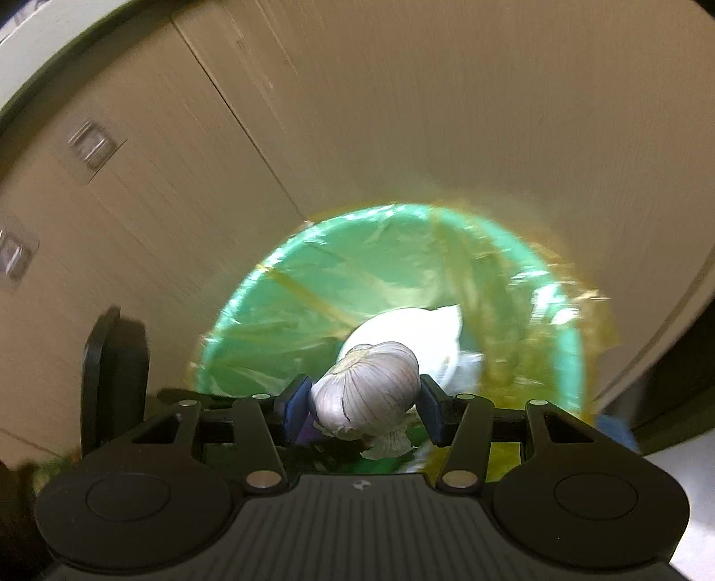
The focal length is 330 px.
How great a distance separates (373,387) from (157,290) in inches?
10.82

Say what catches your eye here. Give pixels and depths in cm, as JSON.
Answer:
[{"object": "garlic bulb", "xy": [370, 389], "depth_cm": 11.3}]

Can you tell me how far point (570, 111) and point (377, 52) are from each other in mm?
133

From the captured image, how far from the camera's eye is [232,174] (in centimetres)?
29.7

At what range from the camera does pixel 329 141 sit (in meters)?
0.307

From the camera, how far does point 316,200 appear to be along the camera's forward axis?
379 mm

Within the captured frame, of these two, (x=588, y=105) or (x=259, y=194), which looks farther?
(x=259, y=194)

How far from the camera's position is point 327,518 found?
0.149ft

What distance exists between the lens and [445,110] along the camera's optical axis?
200mm

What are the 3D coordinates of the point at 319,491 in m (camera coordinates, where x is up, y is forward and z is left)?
(-0.034, 0.053, 0.008)

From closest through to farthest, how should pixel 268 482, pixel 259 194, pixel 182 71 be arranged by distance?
pixel 268 482
pixel 182 71
pixel 259 194

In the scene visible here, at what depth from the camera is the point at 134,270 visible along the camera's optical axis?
261mm

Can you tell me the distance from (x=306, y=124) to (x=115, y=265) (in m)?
0.230

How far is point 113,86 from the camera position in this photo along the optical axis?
170mm

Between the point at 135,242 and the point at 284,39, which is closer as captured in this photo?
the point at 284,39

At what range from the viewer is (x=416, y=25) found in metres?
0.149

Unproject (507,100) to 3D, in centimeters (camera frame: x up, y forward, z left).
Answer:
(12.2, 16.1, -8.9)
